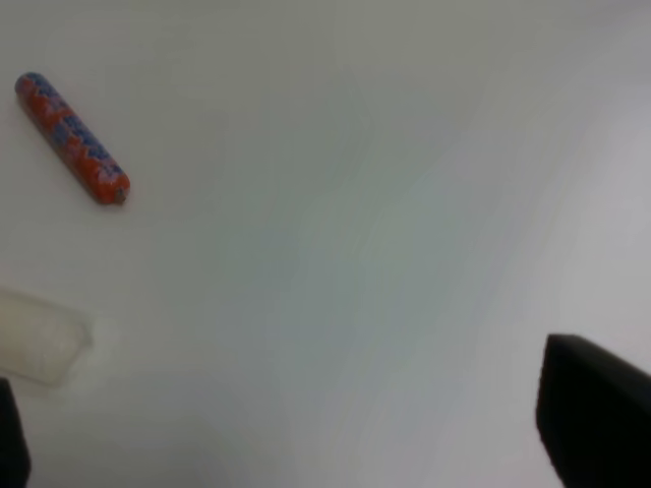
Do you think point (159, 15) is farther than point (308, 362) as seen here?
Yes

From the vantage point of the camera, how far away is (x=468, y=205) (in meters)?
0.484

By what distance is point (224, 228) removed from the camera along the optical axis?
47.2cm

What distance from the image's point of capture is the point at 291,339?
418 millimetres

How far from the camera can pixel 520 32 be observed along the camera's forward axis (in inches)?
23.95

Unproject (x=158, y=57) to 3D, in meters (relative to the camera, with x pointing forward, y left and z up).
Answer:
(0.587, 0.162, 0.186)

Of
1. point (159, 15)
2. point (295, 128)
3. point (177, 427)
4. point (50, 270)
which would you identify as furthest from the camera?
point (159, 15)

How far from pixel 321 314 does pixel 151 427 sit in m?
0.130

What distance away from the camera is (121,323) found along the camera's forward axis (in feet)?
1.394

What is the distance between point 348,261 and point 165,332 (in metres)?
0.137

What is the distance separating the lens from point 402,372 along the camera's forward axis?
1.326 ft

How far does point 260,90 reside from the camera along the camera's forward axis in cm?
56.1

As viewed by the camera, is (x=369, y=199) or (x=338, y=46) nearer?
(x=369, y=199)

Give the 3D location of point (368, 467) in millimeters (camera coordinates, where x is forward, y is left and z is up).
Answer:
(370, -22, -124)

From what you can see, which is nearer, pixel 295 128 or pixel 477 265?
pixel 477 265

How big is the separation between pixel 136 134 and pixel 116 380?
0.224 metres

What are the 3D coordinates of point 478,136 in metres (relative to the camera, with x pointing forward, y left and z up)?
(0.527, -0.124, 0.101)

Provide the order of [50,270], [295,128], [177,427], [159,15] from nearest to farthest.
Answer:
[177,427], [50,270], [295,128], [159,15]

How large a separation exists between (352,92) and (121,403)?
0.328m

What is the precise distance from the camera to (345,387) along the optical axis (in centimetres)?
39.8

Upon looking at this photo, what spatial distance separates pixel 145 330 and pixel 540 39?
452 millimetres

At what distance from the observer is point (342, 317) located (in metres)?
0.427

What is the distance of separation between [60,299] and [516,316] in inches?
12.34
